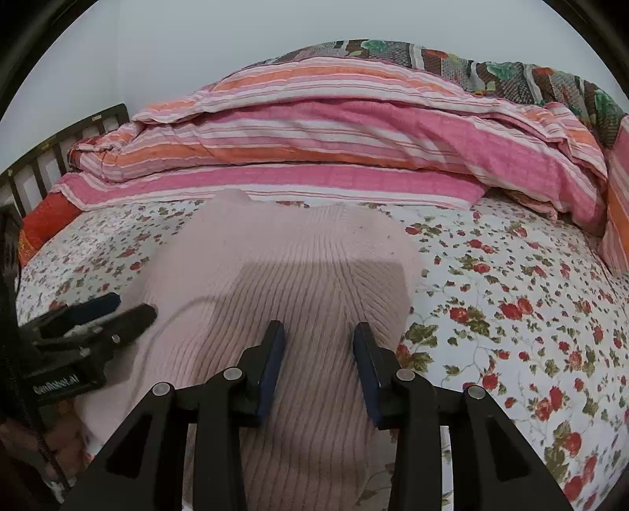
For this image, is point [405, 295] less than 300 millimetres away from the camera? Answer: yes
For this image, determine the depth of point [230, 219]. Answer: ~229 millimetres
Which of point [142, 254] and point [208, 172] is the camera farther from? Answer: point [208, 172]
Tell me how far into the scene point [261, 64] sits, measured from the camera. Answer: ~373 millimetres
